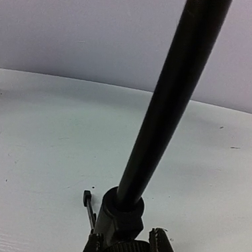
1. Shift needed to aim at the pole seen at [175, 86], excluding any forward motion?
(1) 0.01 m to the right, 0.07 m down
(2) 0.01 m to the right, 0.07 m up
(2)
